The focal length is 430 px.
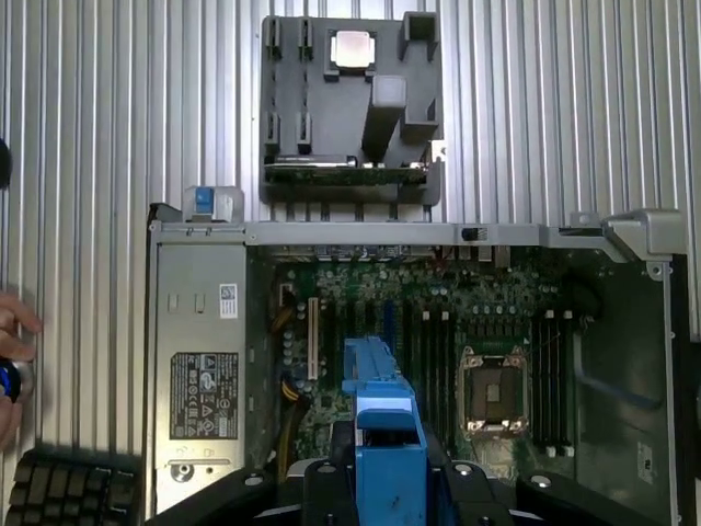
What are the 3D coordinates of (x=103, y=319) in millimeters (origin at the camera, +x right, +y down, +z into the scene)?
(-275, 57, 478)

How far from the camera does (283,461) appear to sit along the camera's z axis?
0.386 m

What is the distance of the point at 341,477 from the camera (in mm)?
95

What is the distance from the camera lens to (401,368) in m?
0.470

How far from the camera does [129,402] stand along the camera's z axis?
18.76 inches

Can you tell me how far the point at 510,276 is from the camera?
1.569 feet

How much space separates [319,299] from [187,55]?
32.5 cm

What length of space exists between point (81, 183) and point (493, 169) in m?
0.476

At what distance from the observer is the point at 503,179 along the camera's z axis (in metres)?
0.503

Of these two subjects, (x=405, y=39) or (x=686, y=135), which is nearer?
(x=405, y=39)

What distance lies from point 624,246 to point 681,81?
337 millimetres

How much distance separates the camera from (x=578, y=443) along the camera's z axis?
0.469m

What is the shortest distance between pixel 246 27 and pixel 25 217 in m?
0.335

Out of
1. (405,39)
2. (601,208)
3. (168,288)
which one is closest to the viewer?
(168,288)

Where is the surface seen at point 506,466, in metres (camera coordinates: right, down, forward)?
(0.172, 0.217, 0.469)

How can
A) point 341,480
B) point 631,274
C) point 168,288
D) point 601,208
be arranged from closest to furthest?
1. point 341,480
2. point 168,288
3. point 631,274
4. point 601,208

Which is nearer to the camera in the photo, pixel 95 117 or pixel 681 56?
pixel 95 117

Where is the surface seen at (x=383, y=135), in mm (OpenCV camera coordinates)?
(34, -134, 434)

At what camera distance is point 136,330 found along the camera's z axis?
1.573ft

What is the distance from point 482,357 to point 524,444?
10.6 cm

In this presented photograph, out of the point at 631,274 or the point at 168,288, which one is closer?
the point at 168,288

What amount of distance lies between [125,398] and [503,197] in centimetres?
48.6

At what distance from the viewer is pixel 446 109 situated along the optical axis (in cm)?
50.6
